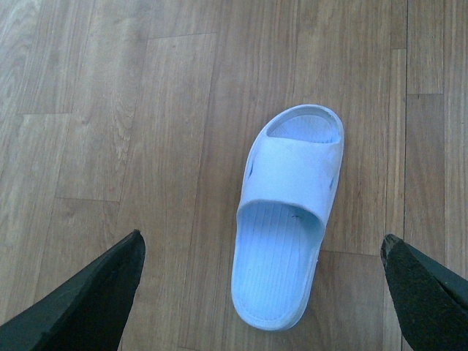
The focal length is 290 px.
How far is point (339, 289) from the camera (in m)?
0.286
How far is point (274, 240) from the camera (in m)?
0.290
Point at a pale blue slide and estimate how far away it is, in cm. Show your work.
Location: (264, 241)
Opposite edges: (261, 328), (305, 104)
Apparent size = sqrt((305 - 261)^2 + (328 - 104)^2) = 228 px
Actual size ≈ 23.2 cm
Distance = focal length * actual size / apparent size = 290 * 23.2 / 228 = 29.5 cm
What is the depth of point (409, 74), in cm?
31.3
